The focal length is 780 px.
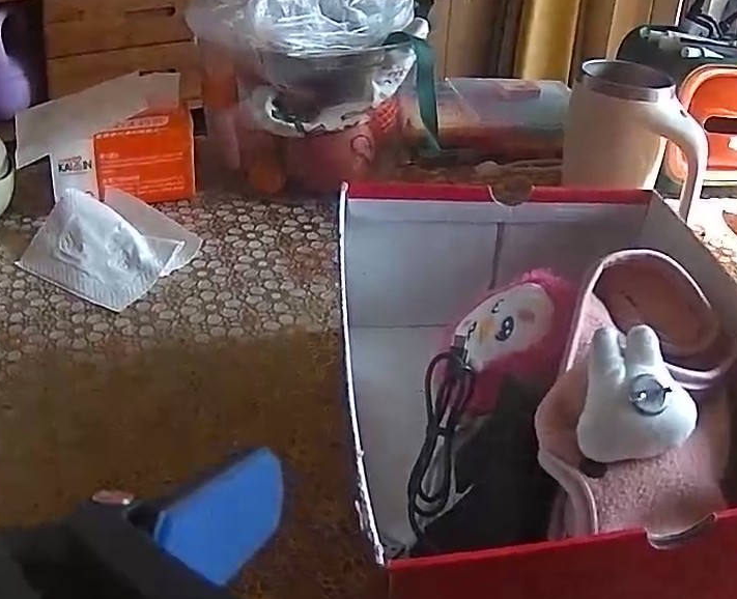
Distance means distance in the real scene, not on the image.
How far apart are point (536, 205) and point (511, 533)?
0.223 metres

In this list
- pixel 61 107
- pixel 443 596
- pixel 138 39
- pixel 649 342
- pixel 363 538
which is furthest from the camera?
pixel 138 39

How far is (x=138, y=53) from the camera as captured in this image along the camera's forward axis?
1.638 metres

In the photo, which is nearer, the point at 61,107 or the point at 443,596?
the point at 443,596

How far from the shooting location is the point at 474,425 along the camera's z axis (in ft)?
1.187

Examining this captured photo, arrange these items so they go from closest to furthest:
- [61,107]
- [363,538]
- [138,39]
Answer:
[363,538]
[61,107]
[138,39]

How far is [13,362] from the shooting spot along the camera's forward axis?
47.7 centimetres

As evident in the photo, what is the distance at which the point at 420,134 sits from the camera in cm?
73.2

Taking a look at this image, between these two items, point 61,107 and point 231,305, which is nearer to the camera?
point 231,305

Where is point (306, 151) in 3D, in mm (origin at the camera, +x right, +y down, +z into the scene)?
(-55, -125, 653)

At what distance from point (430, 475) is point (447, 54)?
167.0 centimetres

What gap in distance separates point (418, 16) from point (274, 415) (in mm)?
422

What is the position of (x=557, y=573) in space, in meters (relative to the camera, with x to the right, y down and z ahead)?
(0.061, 0.094, 0.247)

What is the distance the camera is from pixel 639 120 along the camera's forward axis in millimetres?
591

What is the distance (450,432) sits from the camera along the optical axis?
371 millimetres

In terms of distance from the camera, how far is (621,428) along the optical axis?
0.295m

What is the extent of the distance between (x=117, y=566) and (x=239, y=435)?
0.356 meters

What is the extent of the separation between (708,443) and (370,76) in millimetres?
432

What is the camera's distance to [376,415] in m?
0.444

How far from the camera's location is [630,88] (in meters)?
0.580

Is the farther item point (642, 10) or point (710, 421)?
point (642, 10)

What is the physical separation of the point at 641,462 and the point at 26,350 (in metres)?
0.395

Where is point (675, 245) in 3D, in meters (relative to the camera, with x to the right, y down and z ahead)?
(0.185, -0.033, 0.442)
